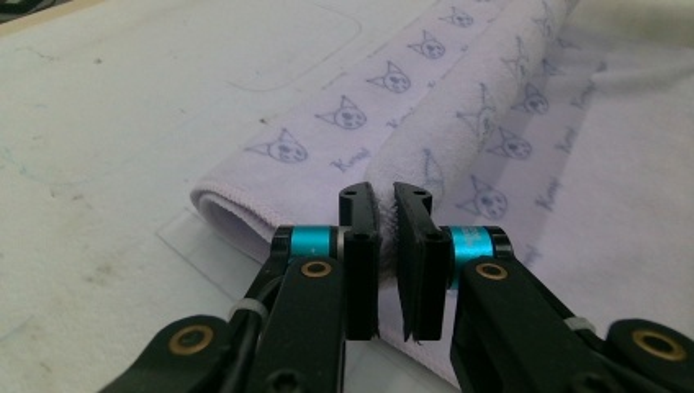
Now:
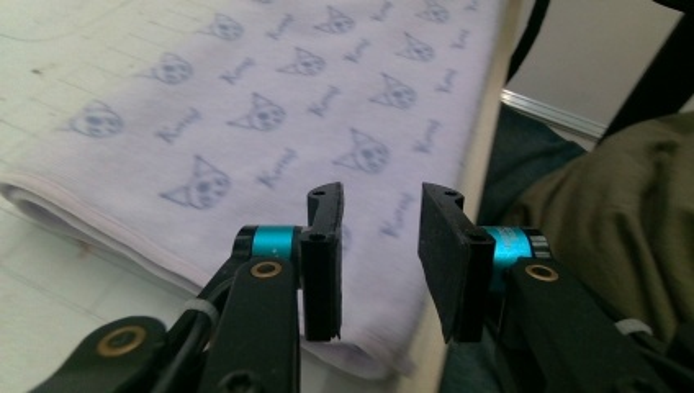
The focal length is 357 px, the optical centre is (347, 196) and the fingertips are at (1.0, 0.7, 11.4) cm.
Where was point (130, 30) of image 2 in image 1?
[329, 82]
